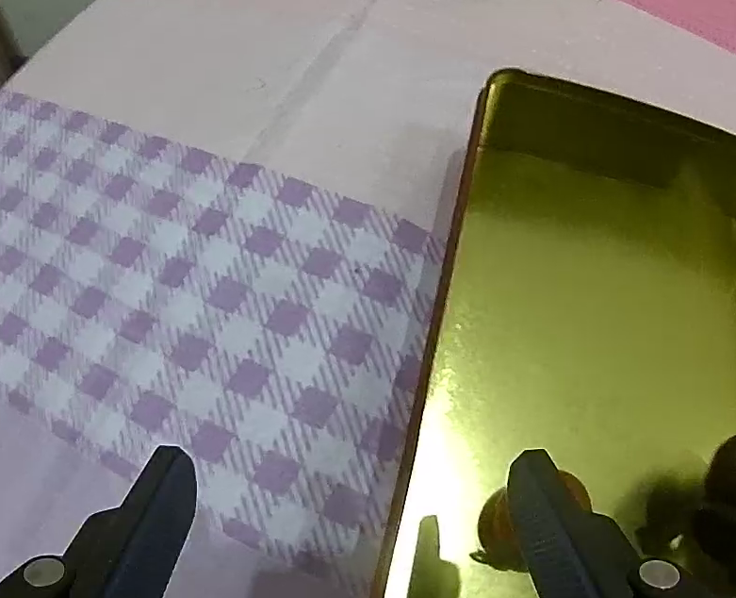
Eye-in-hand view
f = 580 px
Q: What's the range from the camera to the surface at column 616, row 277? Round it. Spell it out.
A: twenty-two centimetres
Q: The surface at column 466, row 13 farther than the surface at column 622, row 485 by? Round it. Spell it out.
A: twelve centimetres
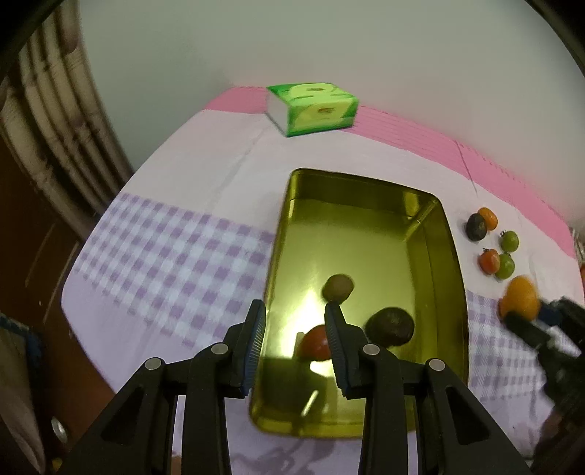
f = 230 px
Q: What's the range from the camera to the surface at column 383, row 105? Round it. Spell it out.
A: forty centimetres
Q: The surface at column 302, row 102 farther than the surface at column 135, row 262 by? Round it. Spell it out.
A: eight centimetres
